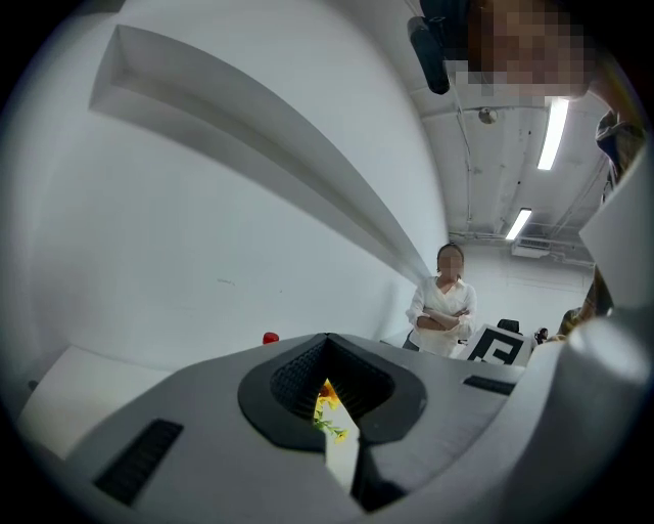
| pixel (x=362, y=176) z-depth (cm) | 45.0 |
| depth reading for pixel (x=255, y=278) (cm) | 41.8 |
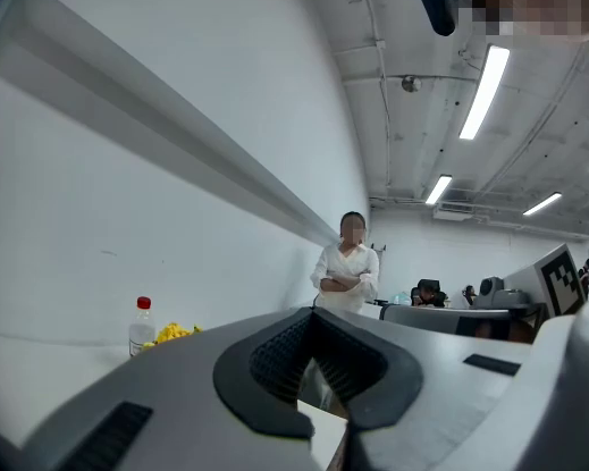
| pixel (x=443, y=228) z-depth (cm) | 359.2 |
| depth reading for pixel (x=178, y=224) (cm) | 52.6 |
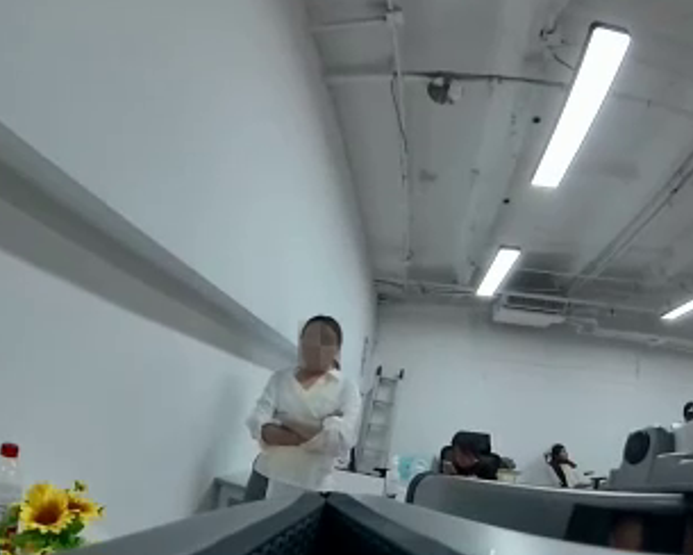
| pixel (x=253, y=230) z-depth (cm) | 124.4 |
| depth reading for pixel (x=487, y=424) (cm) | 435.6 |
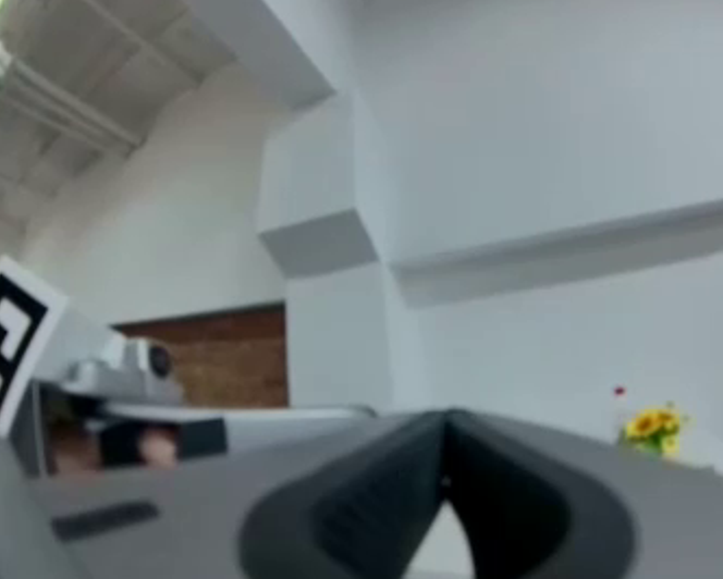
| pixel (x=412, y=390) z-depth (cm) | 108.3 |
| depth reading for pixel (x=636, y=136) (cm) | 73.4 |
